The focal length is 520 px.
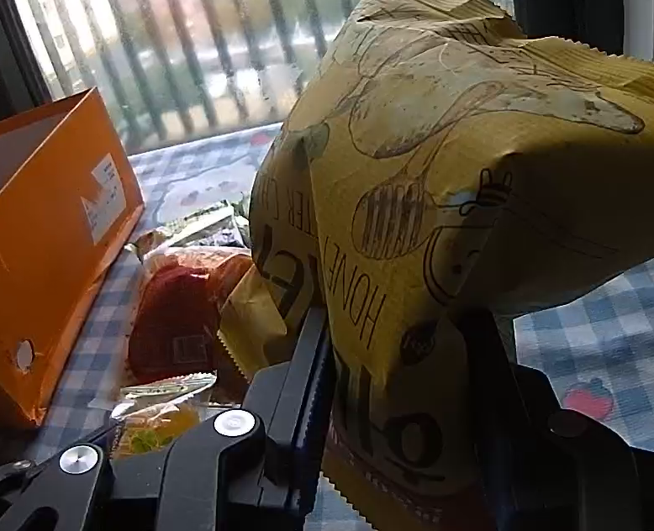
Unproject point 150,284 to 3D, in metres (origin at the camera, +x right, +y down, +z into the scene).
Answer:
(-0.105, 0.013, 0.298)

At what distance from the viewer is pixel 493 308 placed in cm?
9.9

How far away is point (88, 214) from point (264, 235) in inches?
10.09

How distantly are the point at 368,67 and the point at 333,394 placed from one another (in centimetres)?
7.4

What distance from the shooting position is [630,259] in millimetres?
86

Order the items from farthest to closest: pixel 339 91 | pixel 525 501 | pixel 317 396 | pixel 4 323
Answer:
pixel 4 323, pixel 339 91, pixel 317 396, pixel 525 501

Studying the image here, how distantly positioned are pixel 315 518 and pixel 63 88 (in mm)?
740

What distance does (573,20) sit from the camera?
507 millimetres

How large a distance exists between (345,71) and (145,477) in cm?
10.0

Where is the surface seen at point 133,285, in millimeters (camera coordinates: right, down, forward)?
(-139, 17, 353)

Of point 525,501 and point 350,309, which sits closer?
point 525,501

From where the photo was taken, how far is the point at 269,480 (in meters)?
0.078

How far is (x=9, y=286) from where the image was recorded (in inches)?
10.12

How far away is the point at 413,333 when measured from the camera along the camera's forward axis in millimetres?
86

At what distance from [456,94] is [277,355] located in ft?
0.284

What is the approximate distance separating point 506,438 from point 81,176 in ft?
1.115

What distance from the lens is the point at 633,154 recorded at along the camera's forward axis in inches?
2.81

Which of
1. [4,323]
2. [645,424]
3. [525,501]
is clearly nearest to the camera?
[525,501]

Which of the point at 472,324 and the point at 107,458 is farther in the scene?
the point at 472,324

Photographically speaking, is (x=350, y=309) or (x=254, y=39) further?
(x=254, y=39)

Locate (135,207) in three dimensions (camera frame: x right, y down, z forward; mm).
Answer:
(-165, -45, 421)

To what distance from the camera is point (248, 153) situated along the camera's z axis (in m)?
0.457

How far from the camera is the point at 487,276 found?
0.294 ft
